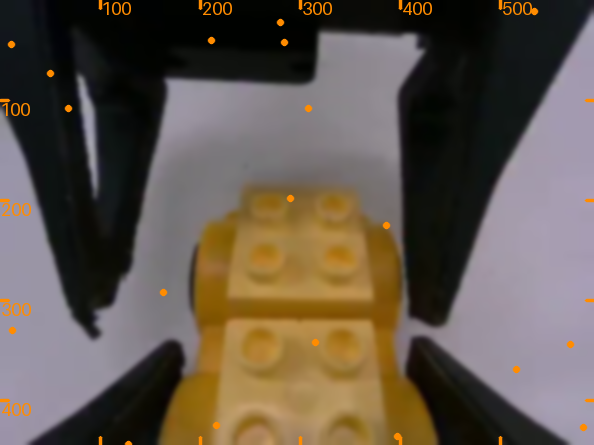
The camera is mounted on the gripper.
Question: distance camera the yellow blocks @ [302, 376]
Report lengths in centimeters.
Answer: About 7.0 centimeters.

